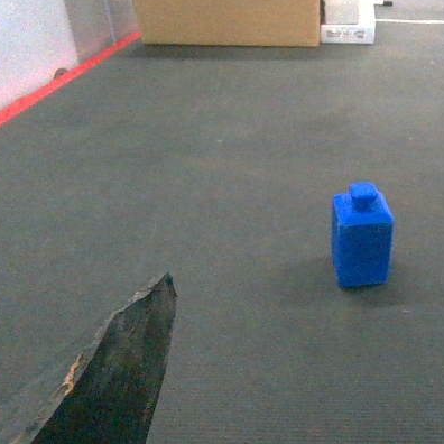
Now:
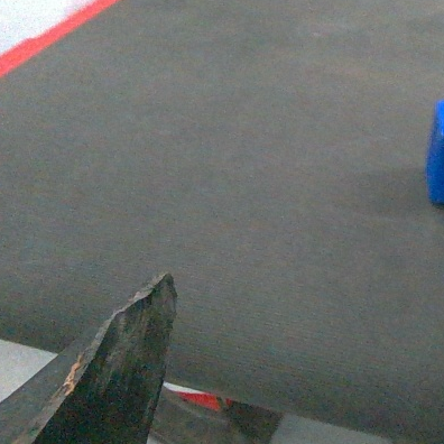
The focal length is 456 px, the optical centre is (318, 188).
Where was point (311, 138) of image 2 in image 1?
[222, 240]
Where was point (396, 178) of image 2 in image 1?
[305, 269]
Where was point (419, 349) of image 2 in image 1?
[345, 431]
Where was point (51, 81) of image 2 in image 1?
out of view
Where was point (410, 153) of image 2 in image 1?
[316, 243]
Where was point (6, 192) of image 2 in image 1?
out of view
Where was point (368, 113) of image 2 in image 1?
[273, 210]
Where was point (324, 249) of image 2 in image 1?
[245, 347]
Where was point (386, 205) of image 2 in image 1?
[299, 296]
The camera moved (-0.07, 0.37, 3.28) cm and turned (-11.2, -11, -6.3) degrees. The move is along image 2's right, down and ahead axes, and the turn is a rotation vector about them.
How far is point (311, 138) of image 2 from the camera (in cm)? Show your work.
Same point in image 1: (222, 240)
Lens distortion: small
With the camera's turn undone = (222, 240) rotated by (11.2, 11, 6.3) degrees = (311, 144)
Disparity in y = 144 - 138 = 6 px, too small to triangulate
Estimated depth ≈ 45.7 cm
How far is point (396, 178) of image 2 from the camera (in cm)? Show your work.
Same point in image 1: (305, 269)
Lens distortion: small
With the camera's turn undone = (305, 269) rotated by (11.2, 11, 6.3) degrees = (389, 182)
Disparity in x = 389 - 396 = -7 px, too small to triangulate
Estimated depth ≈ 40.7 cm
